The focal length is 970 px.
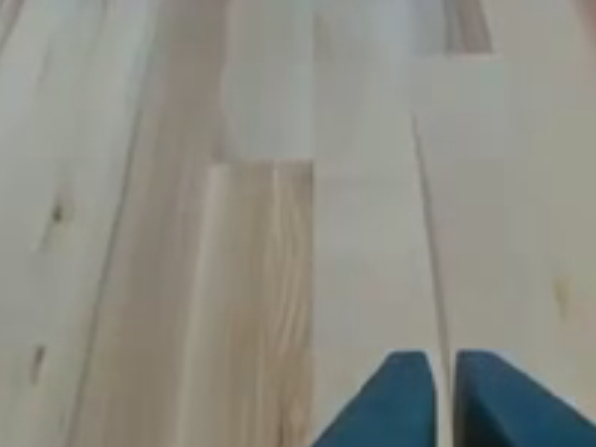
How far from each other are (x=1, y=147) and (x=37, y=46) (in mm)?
85

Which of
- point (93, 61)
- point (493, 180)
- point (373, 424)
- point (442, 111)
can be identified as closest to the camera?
point (373, 424)

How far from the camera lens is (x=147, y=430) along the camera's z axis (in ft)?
1.028

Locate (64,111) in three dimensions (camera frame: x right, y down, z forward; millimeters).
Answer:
(-106, -51, 450)

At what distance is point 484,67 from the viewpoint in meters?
0.458

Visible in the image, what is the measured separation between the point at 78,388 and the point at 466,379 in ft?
0.824

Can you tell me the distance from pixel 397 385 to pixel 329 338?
24.3 centimetres

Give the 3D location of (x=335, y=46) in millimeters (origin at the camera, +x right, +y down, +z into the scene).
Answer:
(19, -87, 477)

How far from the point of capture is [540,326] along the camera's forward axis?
1.096 ft

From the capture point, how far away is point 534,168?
15.66 inches

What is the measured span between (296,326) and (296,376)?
23mm

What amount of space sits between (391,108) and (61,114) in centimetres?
15.0

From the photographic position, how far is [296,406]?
31.6 centimetres

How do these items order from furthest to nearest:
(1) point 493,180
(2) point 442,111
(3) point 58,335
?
1. (2) point 442,111
2. (1) point 493,180
3. (3) point 58,335

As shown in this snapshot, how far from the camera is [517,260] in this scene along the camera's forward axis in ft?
1.178

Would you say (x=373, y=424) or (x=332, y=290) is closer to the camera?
(x=373, y=424)

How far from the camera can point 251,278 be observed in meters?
0.362

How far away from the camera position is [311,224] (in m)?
0.381

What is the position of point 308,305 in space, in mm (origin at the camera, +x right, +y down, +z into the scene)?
(4, 30, 349)

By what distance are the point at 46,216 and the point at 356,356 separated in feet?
0.478

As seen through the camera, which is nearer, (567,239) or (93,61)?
(567,239)

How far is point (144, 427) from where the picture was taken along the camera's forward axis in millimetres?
314
